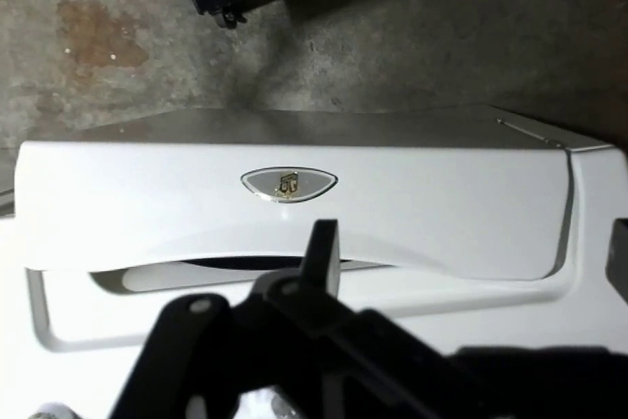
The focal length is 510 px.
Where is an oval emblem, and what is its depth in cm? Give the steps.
Position in the image: (282, 185)
Endpoints: (244, 185), (334, 185)
Apparent span = 334 − 244 = 90 px
Actual span ≈ 9.0 cm
Distance from the camera = focal length × actual span ÷ apparent span = 510 × 9.0 ÷ 90 = 51.0 cm
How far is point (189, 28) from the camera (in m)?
1.341
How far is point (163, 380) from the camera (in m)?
0.086
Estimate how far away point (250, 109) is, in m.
1.376
